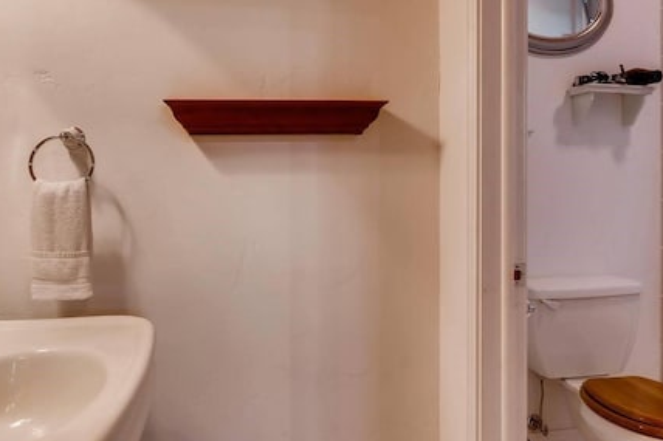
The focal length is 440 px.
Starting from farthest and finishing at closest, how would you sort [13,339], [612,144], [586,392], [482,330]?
[612,144]
[586,392]
[482,330]
[13,339]

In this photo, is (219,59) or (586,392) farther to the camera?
(586,392)

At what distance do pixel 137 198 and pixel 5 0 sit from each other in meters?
0.57

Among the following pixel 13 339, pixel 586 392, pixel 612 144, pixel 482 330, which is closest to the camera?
pixel 13 339

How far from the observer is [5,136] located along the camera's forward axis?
3.32ft

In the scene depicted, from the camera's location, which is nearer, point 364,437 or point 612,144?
point 364,437

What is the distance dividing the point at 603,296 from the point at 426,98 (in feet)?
3.30

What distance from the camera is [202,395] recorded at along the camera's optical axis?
1.14 metres

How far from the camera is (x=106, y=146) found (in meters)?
1.06

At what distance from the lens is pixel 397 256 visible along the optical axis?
1216 mm

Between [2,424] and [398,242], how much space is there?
965 mm

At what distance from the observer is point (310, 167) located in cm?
116

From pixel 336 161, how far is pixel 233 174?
28 centimetres

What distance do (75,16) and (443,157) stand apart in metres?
1.01

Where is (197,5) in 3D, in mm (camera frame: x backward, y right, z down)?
(-1081, -347, -555)

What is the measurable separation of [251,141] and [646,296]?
172 cm

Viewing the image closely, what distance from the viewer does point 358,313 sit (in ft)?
3.95

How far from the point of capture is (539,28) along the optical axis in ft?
5.53

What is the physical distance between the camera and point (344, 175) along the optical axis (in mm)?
1175

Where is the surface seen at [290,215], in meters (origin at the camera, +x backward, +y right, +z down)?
(-1.15, -0.11, -0.01)

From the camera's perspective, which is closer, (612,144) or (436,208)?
(436,208)

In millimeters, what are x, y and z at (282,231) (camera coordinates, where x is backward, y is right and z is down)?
(-1153, -133, 27)

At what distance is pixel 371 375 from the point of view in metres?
1.22
